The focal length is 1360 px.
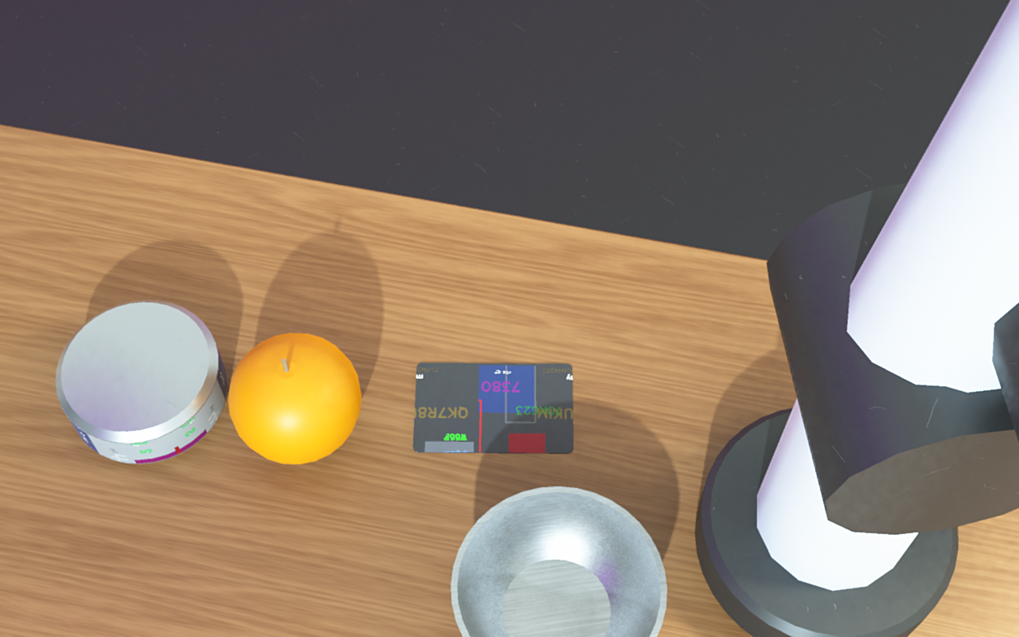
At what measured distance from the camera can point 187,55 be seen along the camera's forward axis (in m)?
1.719

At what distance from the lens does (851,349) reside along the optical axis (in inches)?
19.54

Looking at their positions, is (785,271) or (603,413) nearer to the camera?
(785,271)

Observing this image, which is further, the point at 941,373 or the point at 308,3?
the point at 308,3

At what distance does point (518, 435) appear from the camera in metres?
0.730

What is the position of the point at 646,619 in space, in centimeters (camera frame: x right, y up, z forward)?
(6.6, -14.5, 65.6)

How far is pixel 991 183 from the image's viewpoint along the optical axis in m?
0.393

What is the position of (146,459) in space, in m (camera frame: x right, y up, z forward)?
(-0.191, -0.074, 0.714)

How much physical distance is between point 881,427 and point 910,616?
20.6 centimetres

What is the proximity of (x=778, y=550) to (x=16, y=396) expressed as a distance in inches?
16.31

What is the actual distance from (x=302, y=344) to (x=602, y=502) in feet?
0.562

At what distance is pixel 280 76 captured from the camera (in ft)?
5.586

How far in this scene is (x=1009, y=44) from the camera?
1.217 feet

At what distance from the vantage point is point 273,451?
27.02 inches

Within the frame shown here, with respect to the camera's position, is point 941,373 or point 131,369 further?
point 131,369

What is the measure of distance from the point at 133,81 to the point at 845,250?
1.356 metres

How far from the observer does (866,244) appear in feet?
1.665
